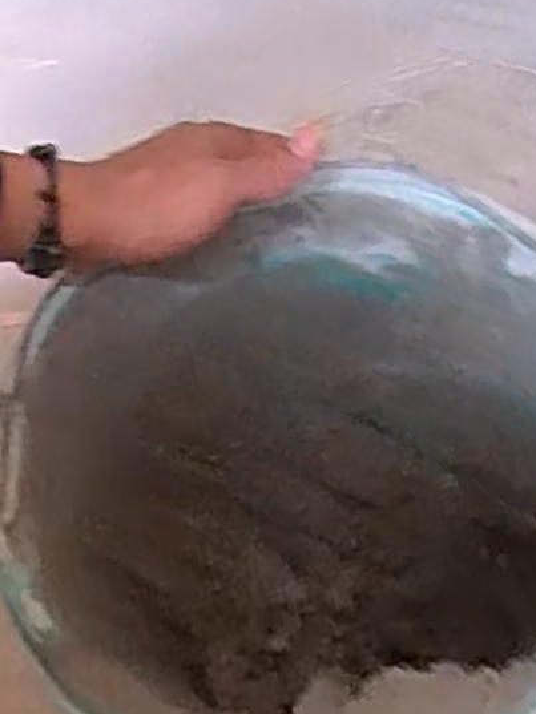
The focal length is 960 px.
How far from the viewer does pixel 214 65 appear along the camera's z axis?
0.880 meters

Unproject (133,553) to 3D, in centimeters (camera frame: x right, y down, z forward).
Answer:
(-6.3, 9.2, 46.9)

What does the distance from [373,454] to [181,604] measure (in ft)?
0.438

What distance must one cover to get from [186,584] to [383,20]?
1.894ft

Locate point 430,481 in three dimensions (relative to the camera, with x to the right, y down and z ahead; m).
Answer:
(0.088, 0.067, 0.524)

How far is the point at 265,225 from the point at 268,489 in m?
0.149

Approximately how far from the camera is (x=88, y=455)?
46.0 centimetres

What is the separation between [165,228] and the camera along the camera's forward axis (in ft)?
1.351

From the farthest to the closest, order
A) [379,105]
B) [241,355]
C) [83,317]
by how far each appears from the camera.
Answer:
[379,105] > [241,355] > [83,317]

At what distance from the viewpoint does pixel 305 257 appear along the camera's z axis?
0.487 meters

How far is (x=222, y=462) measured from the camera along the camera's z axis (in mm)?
526

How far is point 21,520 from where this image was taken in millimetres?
368

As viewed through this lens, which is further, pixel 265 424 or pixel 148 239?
pixel 265 424

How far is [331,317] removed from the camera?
0.505 m

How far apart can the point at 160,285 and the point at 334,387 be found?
111 mm

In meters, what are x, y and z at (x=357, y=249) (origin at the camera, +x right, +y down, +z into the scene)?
(0.045, -0.055, 0.482)

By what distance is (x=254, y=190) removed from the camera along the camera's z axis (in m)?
0.414

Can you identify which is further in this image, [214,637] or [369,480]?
[369,480]

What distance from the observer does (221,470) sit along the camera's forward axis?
527 millimetres

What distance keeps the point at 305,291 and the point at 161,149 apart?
11.2 cm

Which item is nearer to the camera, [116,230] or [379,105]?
[116,230]

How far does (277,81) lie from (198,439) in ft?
1.553

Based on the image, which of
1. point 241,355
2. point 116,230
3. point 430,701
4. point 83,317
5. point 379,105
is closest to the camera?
point 430,701
